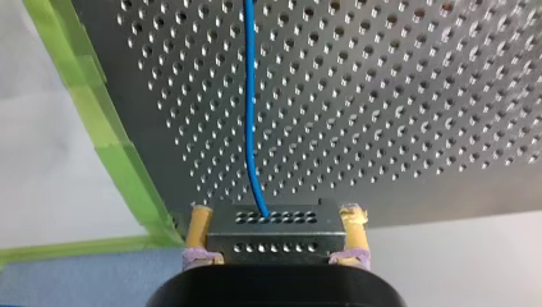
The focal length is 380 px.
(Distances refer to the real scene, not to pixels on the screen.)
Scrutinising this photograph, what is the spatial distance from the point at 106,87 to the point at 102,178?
0.367 feet

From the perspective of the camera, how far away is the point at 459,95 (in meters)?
0.324

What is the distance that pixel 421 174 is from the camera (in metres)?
0.372

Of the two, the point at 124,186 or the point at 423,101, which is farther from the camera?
the point at 124,186

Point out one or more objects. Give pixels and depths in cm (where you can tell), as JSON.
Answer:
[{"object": "connector", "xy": [275, 238]}, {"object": "blue cable", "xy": [248, 96]}, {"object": "perforated table", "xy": [398, 96], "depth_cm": 33.1}]

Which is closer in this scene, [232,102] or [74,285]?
[232,102]

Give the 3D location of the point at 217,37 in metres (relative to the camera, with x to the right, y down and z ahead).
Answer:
(-0.045, -0.104, 0.317)

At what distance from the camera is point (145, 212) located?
1.450ft

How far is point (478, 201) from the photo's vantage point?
15.10 inches

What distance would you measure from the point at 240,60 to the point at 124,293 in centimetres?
38.6

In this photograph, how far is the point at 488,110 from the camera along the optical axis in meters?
0.329

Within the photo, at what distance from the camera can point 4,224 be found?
464mm

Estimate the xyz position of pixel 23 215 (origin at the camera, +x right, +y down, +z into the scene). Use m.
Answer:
(-0.293, 0.060, 0.454)

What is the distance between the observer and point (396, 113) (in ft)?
1.124

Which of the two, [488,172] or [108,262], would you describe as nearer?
[488,172]

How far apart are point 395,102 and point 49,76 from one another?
12.20 inches

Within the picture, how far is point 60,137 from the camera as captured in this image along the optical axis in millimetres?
388

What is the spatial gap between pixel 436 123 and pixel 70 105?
338 mm
